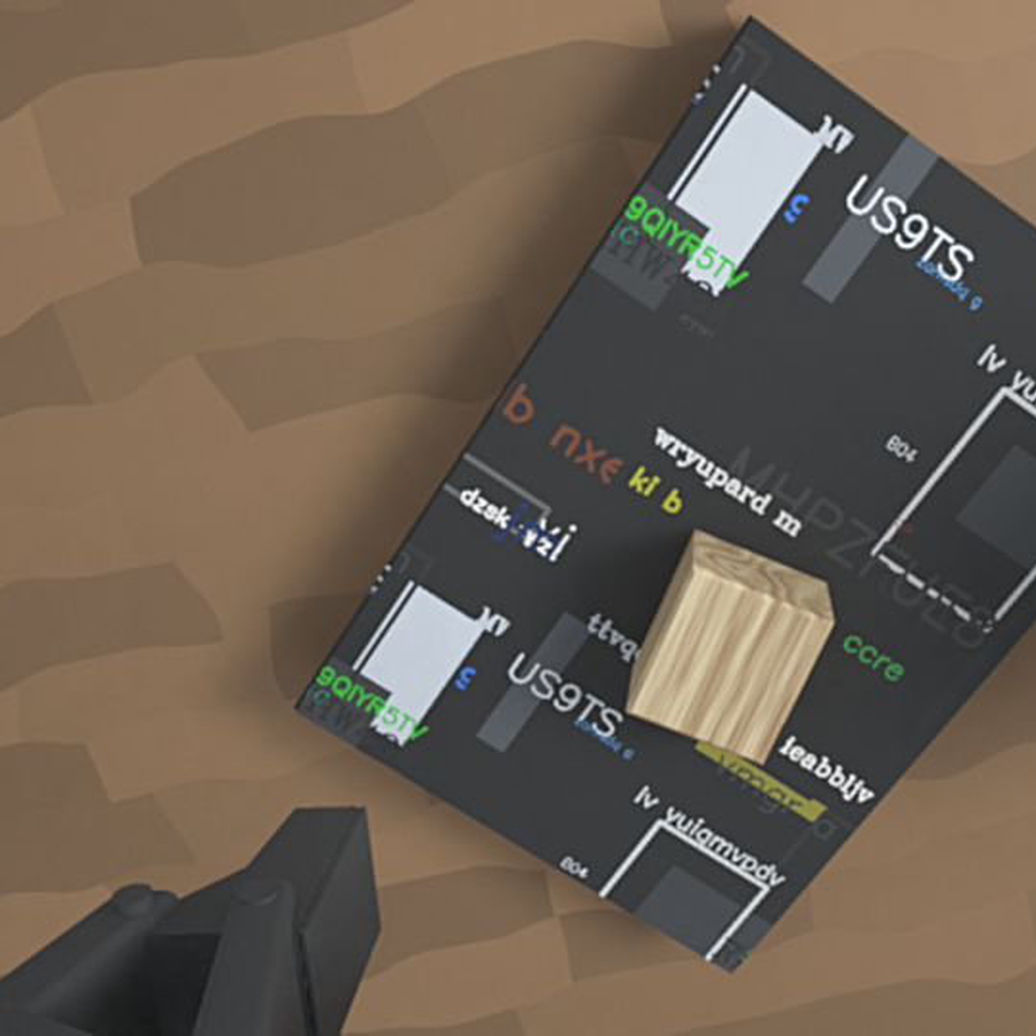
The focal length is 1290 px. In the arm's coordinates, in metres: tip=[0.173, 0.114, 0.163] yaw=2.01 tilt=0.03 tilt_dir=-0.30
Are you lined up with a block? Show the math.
Block: pixel (729, 647)
Spot straight below the gripper: (723, 599)
Error right in the picture ≈ 0.001 m
Error up in the picture ≈ -0.012 m
Picture right, in the arm's axes = (cos(yaw), sin(yaw)) = (cos(2.01), sin(2.01)) = (-0.425, 0.905)
Picture up, in the arm's axes = (-sin(yaw), cos(yaw)) = (-0.905, -0.425)
Move = error right × picture right + error up × picture up = 0.001 × (-0.425, 0.905) + (-0.012) × (-0.905, -0.425) = (0.010, 0.006) m
New position = tip + move = (0.173, 0.114) + (0.010, 0.006) = (0.183, 0.120) m
Distance to move = √(0.010² + 0.006²) = 0.012 m
Lined up (within 0.02 m)? 0.012 < 0.02, so yes
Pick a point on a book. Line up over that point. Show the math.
Book: pixel (785, 426)
Spot straight below the gripper: (723, 599)
Error right in the picture ≈ 0.014 m
Error up in the picture ≈ 0.030 m
Picture right, in the arm's axes = (cos(yaw), sin(yaw)) = (cos(2.01), sin(2.01)) = (-0.425, 0.905)
Picture up, in the arm's axes = (-sin(yaw), cos(yaw)) = (-0.905, -0.425)
Move = error right × picture right + error up × picture up = 0.014 × (-0.425, 0.905) + 0.030 × (-0.905, -0.425) = (-0.033, 0.000) m
New position = tip + move = (0.173, 0.114) + (-0.033, 0.000) = (0.140, 0.114) m
Distance to move = √((-0.033)² + 0.000²) = 0.033 m
Already lined up (within 0.02 m)? 0.033 ≥ 0.02, so no
